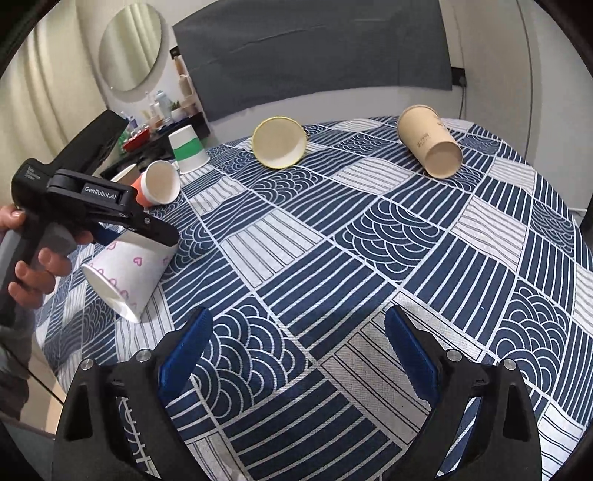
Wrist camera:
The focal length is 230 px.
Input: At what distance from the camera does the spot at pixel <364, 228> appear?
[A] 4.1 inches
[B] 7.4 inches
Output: B
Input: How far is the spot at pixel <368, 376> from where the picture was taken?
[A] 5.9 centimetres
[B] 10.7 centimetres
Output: B
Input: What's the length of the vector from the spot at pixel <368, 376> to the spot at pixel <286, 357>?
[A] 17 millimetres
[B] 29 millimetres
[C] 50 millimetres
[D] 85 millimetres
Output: C
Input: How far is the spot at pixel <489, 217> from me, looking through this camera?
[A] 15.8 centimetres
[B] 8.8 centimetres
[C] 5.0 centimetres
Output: A
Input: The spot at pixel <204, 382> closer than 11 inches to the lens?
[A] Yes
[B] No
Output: A
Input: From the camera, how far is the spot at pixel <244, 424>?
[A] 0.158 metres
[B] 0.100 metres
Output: B
